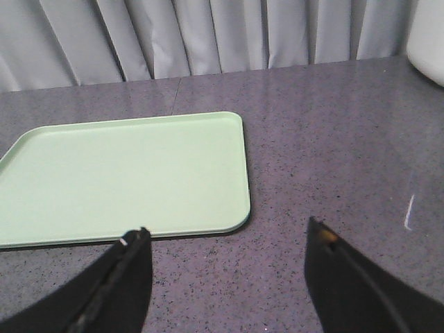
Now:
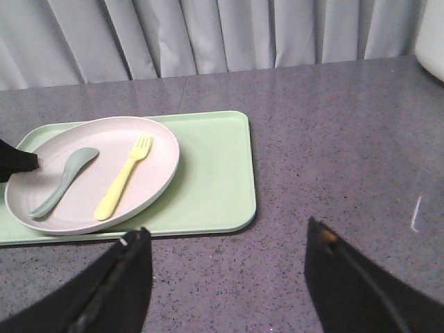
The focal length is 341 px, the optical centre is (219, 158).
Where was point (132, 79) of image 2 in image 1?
[125, 80]
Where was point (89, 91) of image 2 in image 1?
[82, 93]
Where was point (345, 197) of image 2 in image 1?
[338, 196]
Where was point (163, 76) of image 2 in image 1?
[156, 77]
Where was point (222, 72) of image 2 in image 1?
[215, 73]
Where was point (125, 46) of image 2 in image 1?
[118, 48]
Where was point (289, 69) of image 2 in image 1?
[282, 69]
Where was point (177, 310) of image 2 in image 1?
[172, 311]
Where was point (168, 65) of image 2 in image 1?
[161, 66]
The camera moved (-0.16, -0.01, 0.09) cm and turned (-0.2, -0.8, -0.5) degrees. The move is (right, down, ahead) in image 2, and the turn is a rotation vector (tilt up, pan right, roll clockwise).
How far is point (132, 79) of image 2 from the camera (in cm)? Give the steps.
Match in image 1: (125, 80)
Lens distortion: small
Corrected for the turn = (125, 80) rotated by (0.2, 0.8, 0.5) degrees = (131, 78)
Shift in x = 131 - 132 = -1 px, too small to triangulate
Estimated depth ≈ 77.9 cm
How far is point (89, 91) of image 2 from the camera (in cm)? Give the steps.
Match in image 1: (82, 93)
Lens distortion: small
Corrected for the turn = (82, 93) rotated by (0.2, 0.8, 0.5) degrees = (88, 91)
Shift in x = 88 - 89 = -1 px, too small to triangulate
Estimated depth ≈ 74.3 cm
